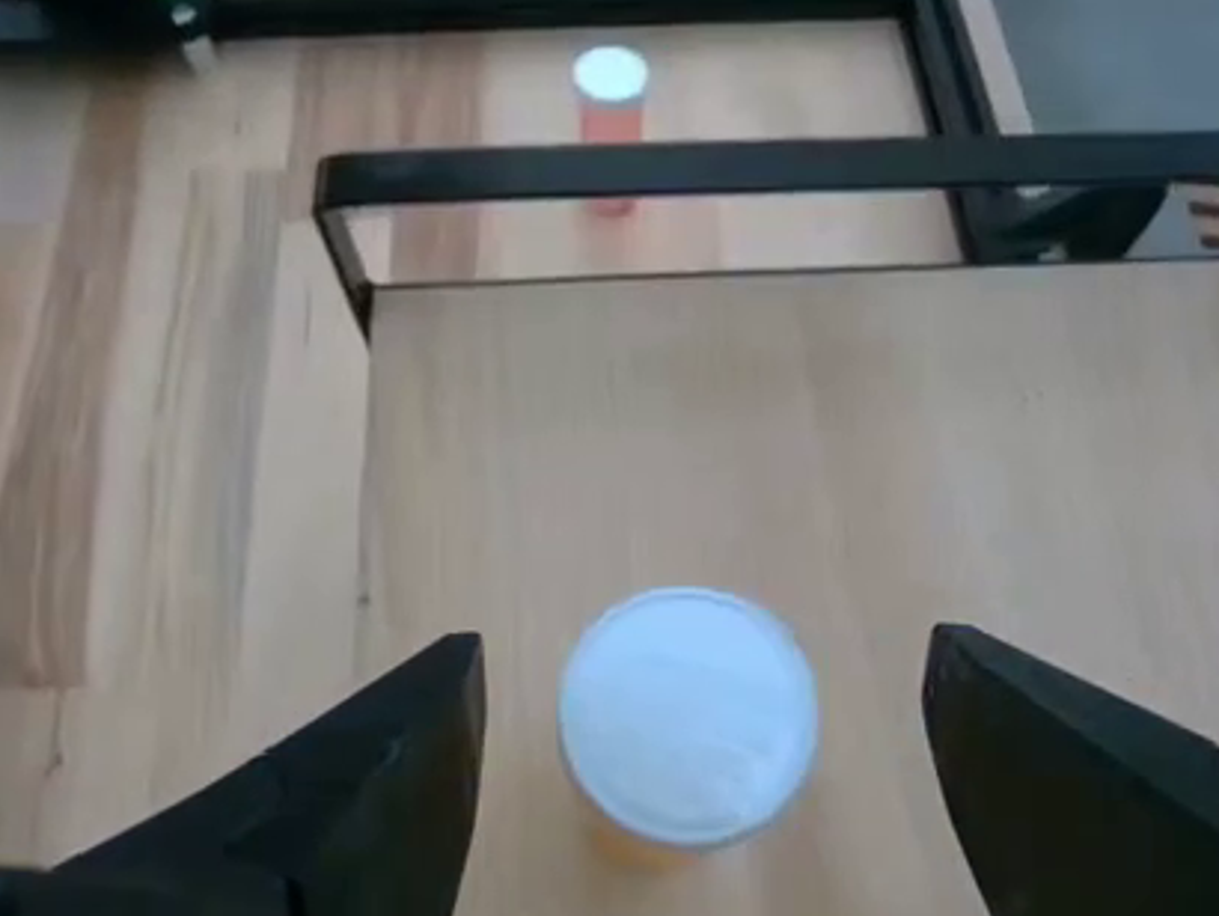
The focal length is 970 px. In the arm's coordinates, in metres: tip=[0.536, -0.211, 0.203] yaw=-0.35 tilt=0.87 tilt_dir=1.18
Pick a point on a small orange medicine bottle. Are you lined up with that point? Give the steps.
Small orange medicine bottle: pixel (688, 721)
Spot straight below the gripper: (708, 670)
Error right in the image ≈ -0.004 m
Error up in the image ≈ -0.010 m
Image right, in the arm's axes = (cos(yaw), sin(yaw)) = (cos(-0.35), sin(-0.35)) = (0.939, -0.343)
Image up, in the arm's axes = (-sin(yaw), cos(yaw)) = (0.343, 0.939)
Move = error right × image right + error up × image up = -0.004 × (0.939, -0.343) + (-0.010) × (0.343, 0.939) = (-0.007, -0.008) m
New position = tip + move = (0.536, -0.211) + (-0.007, -0.008) = (0.529, -0.219) m
Length of the move = √((-0.007)² + (-0.008)²) = 0.011 m
Lined up (within 0.02 m)? 0.011 < 0.02, so yes
